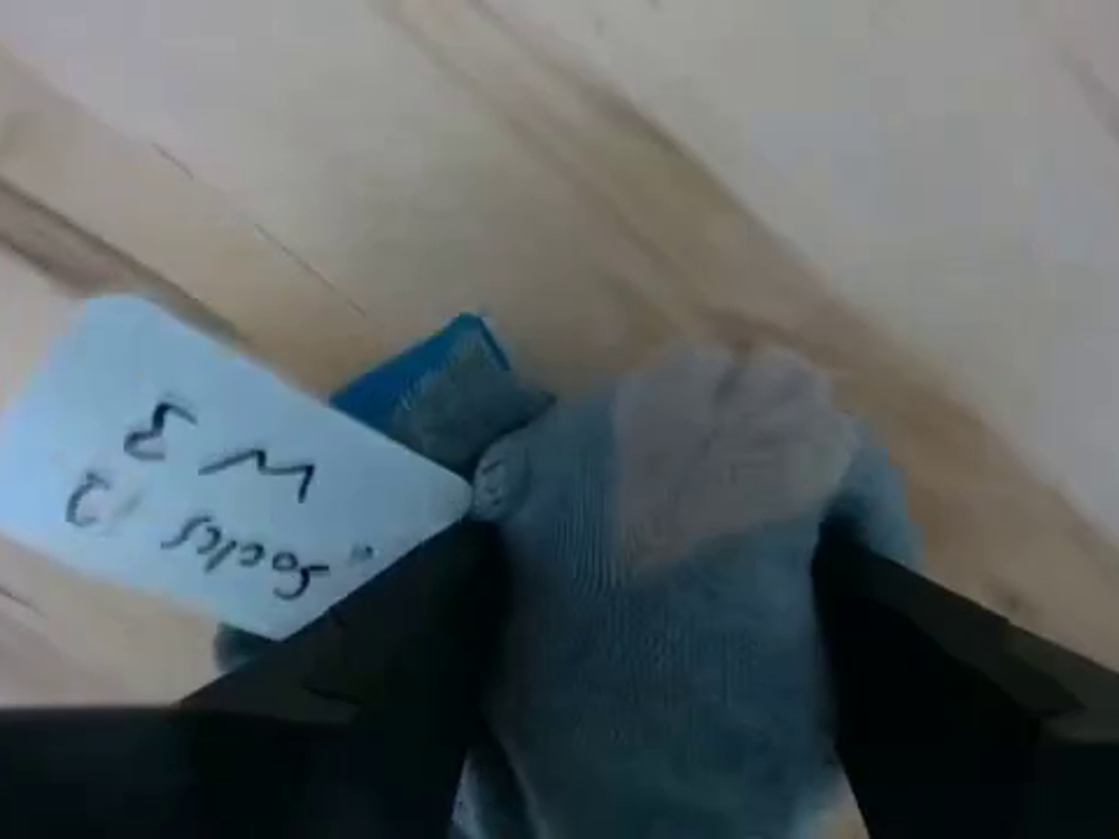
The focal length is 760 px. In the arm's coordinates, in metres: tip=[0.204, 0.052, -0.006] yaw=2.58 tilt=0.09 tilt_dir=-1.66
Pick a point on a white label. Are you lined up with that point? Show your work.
White label: at (196, 504)
Spot straight below the gripper: (648, 553)
Gap right in the image ~ -0.052 m
Gap up in the image ~ 0.017 m
Image right, in the arm's axes = (cos(yaw), sin(yaw)) = (cos(2.58), sin(2.58)) = (-0.846, 0.533)
Image up, in the arm's axes = (-sin(yaw), cos(yaw)) = (-0.533, -0.846)
Move = gap right * image right + gap up * image up = -0.052 * (-0.846, 0.533) + 0.017 * (-0.533, -0.846) = (0.035, -0.042) m
Goal = tip + move = (0.204, 0.052) + (0.035, -0.042) = (0.239, 0.010) m
Distance to move = sqrt(0.035**2 + (-0.042)**2) = 0.055 m
Lined up (within 0.02 m)? 0.055 >= 0.02, so no
